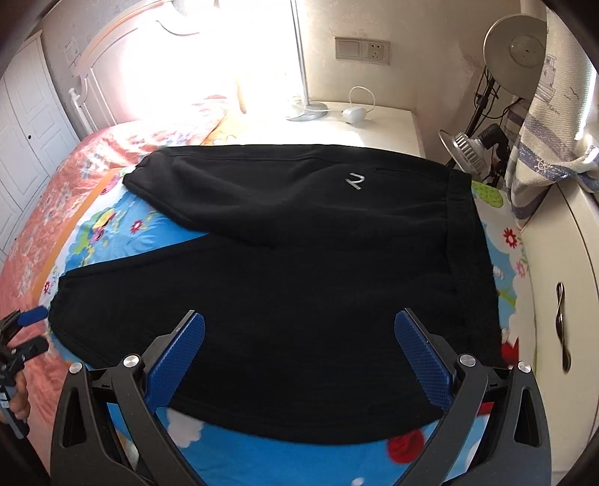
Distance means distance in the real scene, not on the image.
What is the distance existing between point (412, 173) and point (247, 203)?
283mm

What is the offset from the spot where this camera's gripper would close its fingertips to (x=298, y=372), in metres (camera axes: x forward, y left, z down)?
(0.086, 0.004, 0.093)

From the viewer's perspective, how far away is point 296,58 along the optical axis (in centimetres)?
51.9

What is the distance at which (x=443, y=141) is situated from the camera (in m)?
0.42

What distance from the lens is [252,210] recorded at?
1.038ft

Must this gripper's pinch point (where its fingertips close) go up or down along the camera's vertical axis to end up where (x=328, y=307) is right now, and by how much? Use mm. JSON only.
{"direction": "down", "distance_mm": 30}

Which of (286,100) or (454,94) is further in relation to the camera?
(286,100)

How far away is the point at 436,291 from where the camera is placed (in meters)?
0.24

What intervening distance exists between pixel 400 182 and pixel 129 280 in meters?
0.48

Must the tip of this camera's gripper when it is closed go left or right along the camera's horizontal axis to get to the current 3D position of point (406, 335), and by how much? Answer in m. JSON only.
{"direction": "right", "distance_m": 0.050}

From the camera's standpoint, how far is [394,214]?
301mm

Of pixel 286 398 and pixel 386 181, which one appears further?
pixel 386 181

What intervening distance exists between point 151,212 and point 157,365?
1.462 ft

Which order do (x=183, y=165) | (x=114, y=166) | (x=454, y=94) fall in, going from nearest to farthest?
(x=183, y=165), (x=454, y=94), (x=114, y=166)

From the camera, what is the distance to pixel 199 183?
0.40 m

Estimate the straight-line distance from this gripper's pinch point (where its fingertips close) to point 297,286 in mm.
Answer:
139

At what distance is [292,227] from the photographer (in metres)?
0.30

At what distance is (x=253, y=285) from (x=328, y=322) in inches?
4.04

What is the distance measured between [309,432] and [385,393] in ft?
0.29

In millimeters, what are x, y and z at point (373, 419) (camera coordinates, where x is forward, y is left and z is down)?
(178, -73, 175)

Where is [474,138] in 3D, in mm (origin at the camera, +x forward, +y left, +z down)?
(495, -527, -334)

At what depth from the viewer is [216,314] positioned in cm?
26.0

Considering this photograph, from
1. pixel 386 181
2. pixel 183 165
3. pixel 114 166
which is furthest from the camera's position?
pixel 114 166

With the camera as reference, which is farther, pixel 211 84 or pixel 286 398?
pixel 211 84

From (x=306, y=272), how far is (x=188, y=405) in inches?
8.73

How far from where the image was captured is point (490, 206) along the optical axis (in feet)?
1.07

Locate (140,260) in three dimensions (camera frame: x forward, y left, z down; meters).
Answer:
(0.320, 0.269, 0.021)
